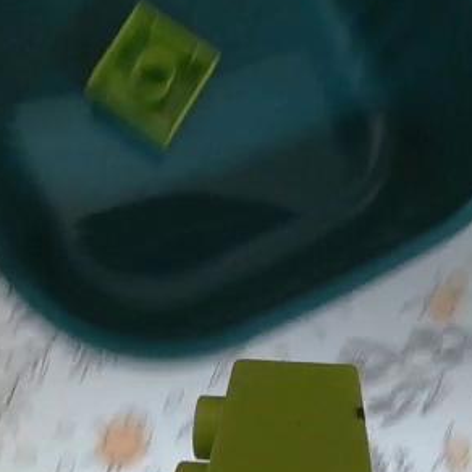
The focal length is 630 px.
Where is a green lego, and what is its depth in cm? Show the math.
Position in the image: (154, 70)
Endpoints: (123, 119), (182, 28)
Size in the image = √((182 - 123)² + (119 - 28)²) = 108 px
Physical size ≈ 3.6 cm
Depth = focal length · physical size / size in the image = 630 · 3.6 / 108 = 21.0 cm
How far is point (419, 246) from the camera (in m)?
0.183
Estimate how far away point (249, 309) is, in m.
0.191
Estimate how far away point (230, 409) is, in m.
0.083
